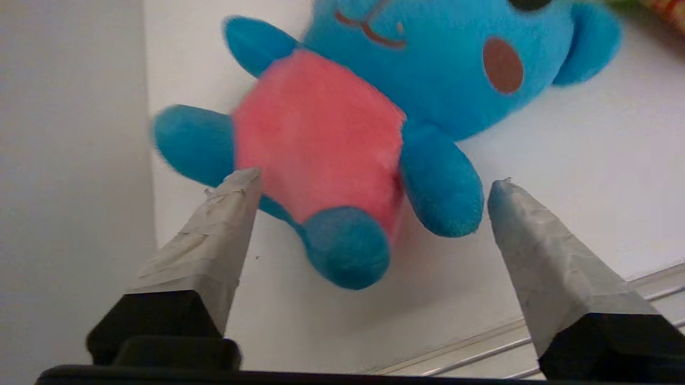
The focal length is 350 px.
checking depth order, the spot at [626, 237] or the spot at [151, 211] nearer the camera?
the spot at [626, 237]
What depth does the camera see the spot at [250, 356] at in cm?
18.5 cm
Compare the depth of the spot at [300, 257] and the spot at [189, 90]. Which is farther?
the spot at [189, 90]
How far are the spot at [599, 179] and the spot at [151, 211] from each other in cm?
24.8 cm
